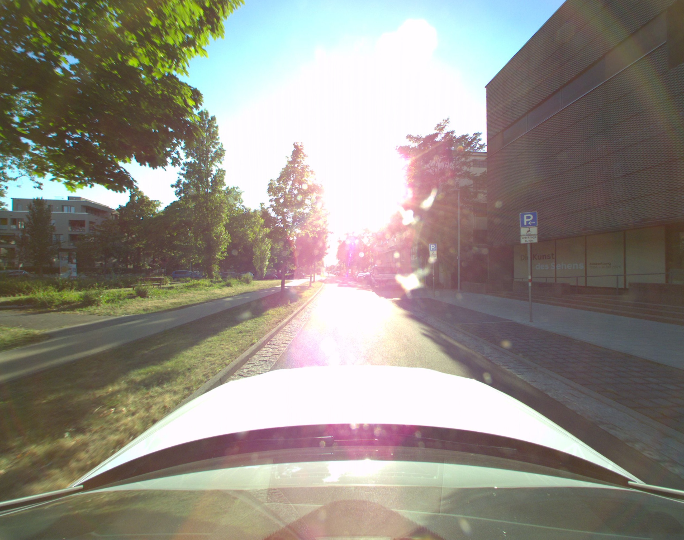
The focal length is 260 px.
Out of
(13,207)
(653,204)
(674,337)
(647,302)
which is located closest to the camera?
(674,337)

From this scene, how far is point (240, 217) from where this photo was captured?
52.6 m

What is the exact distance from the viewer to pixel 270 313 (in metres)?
8.81

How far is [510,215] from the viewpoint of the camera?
17.8 metres

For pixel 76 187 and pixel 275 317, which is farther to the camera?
pixel 275 317

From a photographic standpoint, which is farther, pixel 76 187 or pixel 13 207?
pixel 13 207

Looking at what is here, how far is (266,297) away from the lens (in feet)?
46.0

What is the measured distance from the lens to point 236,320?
759 cm

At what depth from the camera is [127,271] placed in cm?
5607

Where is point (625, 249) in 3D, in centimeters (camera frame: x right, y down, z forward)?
(1234, -81, 1133)

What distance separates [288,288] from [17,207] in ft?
232

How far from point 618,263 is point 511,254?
6.24m

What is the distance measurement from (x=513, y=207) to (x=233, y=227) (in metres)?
45.6

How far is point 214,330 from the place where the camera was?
20.4ft

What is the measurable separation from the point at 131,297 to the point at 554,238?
20622mm

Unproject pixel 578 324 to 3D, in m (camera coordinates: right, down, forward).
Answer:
(6.19, 1.48, 6.83)

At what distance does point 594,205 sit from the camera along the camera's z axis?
11.9m

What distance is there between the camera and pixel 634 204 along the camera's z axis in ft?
34.2

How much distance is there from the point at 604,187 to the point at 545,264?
16.7 feet

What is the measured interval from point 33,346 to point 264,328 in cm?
408

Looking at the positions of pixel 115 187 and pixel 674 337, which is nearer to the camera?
pixel 115 187

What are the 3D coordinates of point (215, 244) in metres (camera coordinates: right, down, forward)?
(-16.24, -2.90, 31.56)

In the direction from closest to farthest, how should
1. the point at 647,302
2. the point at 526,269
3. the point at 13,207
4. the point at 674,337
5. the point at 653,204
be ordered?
the point at 674,337 → the point at 647,302 → the point at 653,204 → the point at 526,269 → the point at 13,207
